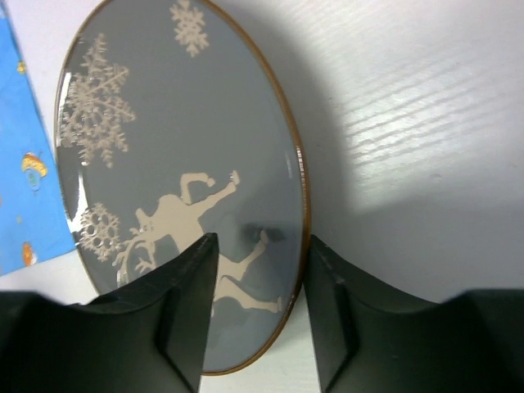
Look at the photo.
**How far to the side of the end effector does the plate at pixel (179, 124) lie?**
1.6 in left or so.

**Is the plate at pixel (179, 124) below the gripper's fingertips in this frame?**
No.

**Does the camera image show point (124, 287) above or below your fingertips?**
In the camera image, point (124, 287) is below the fingertips.

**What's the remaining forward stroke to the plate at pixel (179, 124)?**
2.2 in forward.

